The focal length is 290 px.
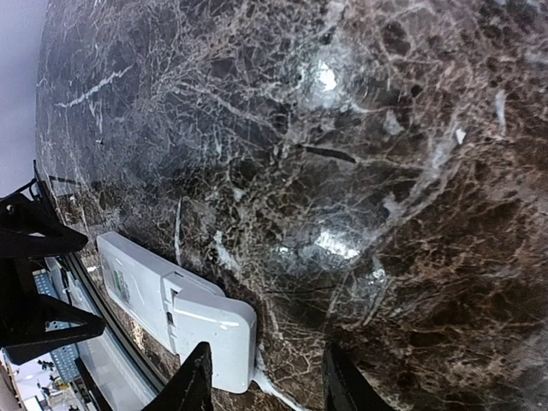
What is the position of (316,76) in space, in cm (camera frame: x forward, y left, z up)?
(8.6, -1.6, 4.1)

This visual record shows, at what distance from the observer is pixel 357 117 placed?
0.262 feet

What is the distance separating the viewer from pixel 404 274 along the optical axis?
3.10 inches

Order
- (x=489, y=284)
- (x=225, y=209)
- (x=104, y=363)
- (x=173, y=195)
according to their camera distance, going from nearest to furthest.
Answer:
(x=489, y=284), (x=225, y=209), (x=173, y=195), (x=104, y=363)

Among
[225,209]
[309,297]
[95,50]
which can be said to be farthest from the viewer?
[95,50]

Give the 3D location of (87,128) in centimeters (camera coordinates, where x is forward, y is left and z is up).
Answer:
(22.9, 16.4, 7.2)

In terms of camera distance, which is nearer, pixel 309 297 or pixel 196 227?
pixel 309 297

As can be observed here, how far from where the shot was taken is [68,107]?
0.27 metres

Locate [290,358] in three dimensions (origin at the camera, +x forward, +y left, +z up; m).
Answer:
(0.115, -0.011, -0.066)

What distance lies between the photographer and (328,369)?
8.4 centimetres

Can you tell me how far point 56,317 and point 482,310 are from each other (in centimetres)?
24.8

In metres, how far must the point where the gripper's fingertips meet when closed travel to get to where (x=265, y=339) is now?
0.03

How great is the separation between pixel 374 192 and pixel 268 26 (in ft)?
0.23

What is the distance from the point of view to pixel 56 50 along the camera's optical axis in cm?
31.6

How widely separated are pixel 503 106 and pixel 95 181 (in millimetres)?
274

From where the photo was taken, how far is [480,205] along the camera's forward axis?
62mm

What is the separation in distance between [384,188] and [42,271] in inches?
35.38

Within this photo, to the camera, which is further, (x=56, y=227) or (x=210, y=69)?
(x=56, y=227)

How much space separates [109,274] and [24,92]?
1.909 ft

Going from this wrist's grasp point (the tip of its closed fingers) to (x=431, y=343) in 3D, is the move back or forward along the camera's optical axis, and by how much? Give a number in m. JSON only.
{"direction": "back", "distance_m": 0.019}

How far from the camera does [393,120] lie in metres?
0.07

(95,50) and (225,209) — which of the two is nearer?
(225,209)

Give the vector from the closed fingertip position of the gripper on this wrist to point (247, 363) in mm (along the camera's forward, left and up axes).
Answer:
(27, 9, -20)

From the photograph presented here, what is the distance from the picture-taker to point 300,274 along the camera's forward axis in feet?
0.34

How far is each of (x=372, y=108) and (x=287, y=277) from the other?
0.07 meters

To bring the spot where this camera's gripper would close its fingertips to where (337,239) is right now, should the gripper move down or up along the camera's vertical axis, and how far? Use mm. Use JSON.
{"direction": "up", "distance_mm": 41}

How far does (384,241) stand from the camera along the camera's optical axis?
81mm
